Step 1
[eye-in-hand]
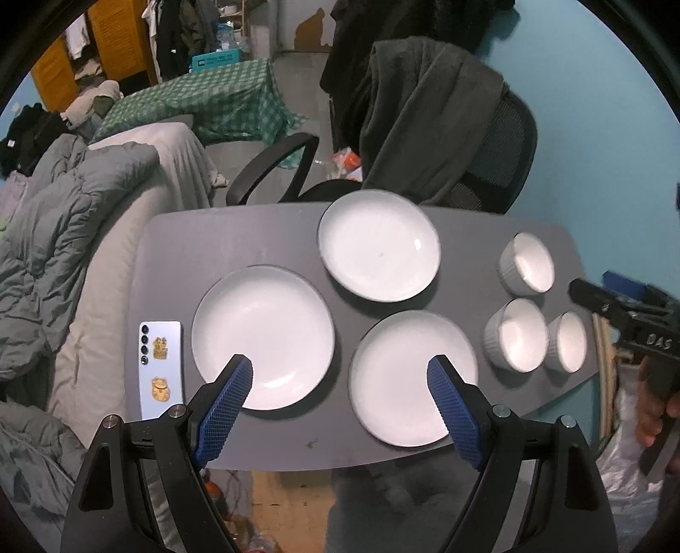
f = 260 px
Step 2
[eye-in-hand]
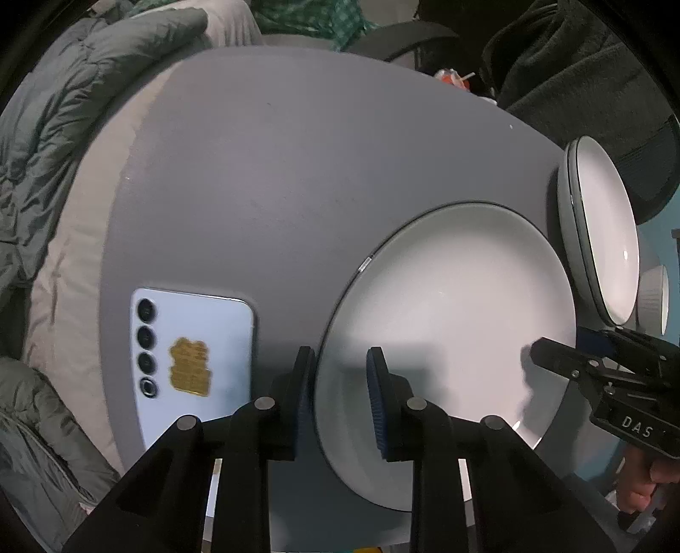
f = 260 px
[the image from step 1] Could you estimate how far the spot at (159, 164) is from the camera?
About 607 mm.
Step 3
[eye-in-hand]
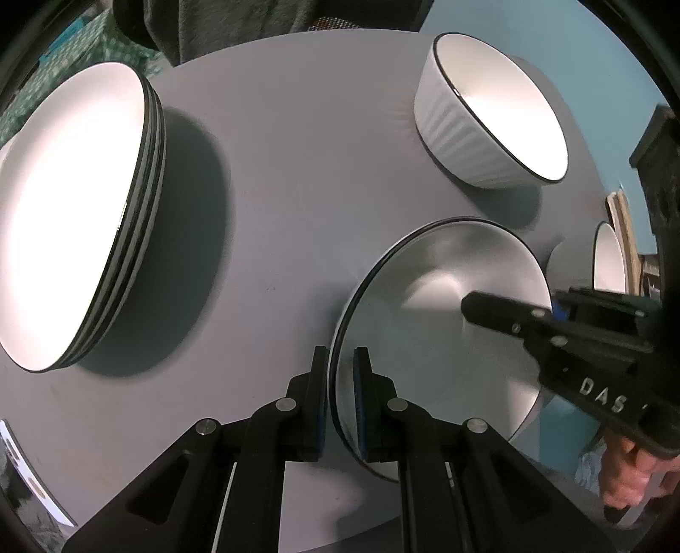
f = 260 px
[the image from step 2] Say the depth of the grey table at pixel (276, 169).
116 mm, roughly.
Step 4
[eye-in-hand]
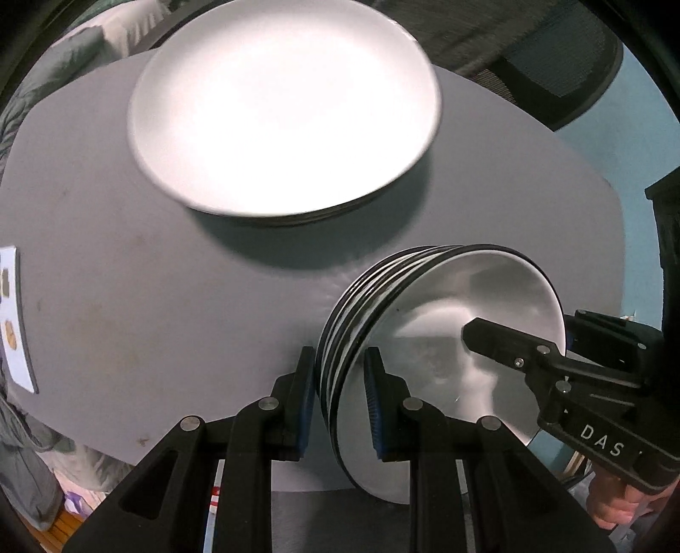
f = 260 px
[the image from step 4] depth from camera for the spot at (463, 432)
66 mm or so.
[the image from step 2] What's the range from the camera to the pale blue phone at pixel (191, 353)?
I'd say 104 mm.
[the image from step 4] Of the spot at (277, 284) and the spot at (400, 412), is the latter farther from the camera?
No
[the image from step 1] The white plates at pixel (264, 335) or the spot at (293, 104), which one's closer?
That would be the white plates at pixel (264, 335).
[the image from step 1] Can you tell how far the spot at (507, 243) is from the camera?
394 mm or so.
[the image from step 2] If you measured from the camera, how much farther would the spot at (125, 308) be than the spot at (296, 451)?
The spot at (125, 308) is 35 mm farther back.
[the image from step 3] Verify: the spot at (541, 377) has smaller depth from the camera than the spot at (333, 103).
Yes
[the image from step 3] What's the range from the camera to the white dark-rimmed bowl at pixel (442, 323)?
The depth is 139 mm.
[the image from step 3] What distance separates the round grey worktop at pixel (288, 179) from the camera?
I'd say 131 mm.
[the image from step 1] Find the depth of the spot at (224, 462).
235 mm, roughly.
